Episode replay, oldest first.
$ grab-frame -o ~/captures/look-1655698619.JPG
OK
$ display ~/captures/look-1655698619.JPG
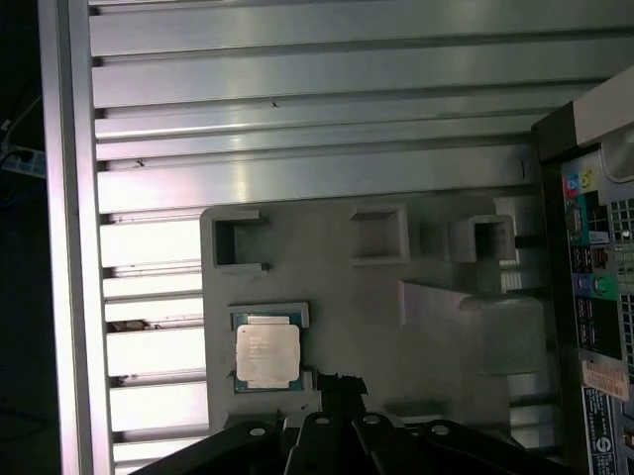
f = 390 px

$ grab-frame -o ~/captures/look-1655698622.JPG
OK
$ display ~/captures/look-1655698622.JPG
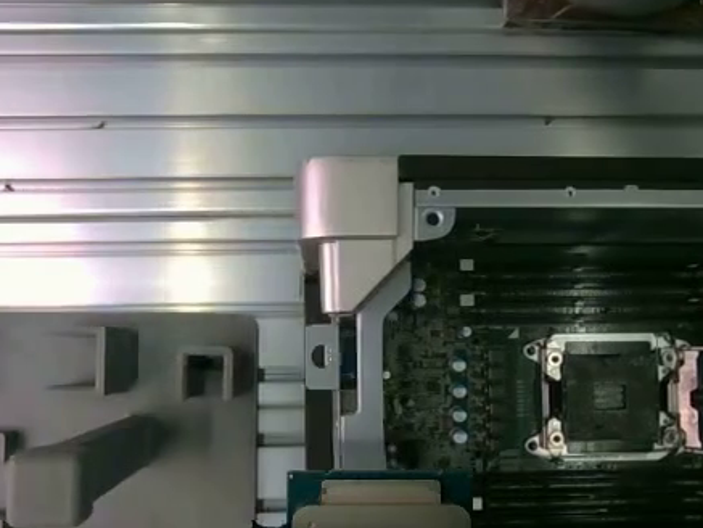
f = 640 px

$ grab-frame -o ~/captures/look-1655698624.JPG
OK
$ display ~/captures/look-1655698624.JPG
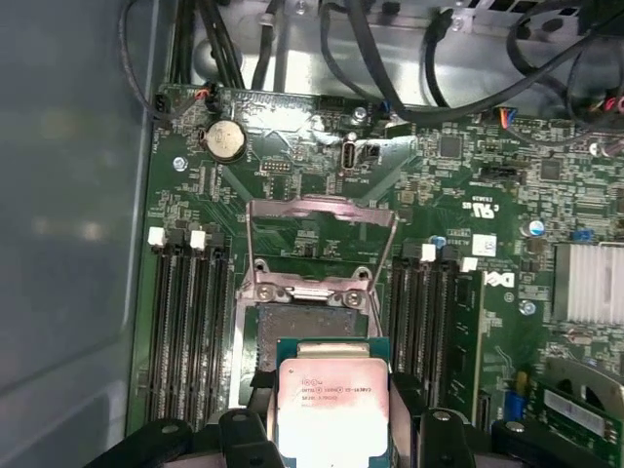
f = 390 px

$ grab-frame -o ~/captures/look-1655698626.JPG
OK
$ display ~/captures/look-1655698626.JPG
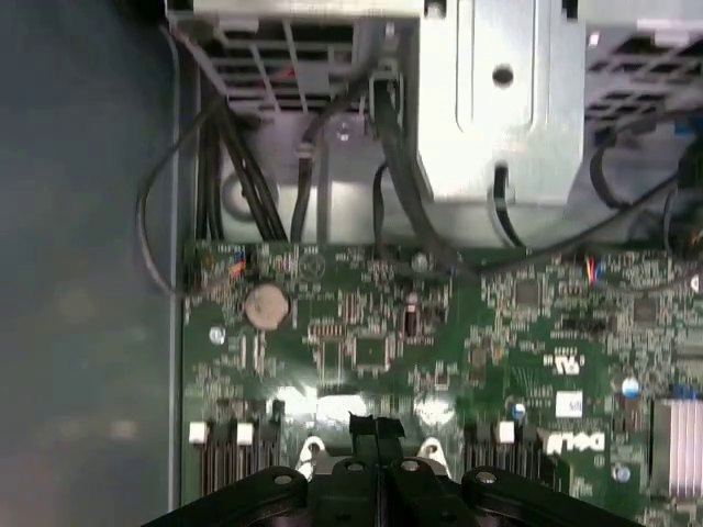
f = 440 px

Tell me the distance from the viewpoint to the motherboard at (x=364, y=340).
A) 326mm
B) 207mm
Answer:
B) 207mm
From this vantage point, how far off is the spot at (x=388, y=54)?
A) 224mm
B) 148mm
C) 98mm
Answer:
B) 148mm
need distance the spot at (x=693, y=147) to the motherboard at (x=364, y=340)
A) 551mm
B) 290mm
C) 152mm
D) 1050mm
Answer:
C) 152mm
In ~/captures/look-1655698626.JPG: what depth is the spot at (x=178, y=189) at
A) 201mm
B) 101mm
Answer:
A) 201mm
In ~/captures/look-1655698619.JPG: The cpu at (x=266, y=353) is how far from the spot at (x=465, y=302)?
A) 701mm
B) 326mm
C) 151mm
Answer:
C) 151mm
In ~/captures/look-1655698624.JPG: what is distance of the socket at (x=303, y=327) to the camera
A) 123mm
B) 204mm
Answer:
B) 204mm
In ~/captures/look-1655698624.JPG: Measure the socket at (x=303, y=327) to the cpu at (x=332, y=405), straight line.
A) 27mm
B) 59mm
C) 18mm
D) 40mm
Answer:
B) 59mm
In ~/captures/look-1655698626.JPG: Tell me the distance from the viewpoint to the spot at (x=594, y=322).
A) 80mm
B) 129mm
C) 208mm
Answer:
C) 208mm
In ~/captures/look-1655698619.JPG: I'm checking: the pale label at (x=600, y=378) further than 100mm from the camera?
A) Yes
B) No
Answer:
A) Yes
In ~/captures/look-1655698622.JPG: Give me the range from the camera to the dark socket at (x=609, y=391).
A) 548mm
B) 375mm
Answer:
B) 375mm
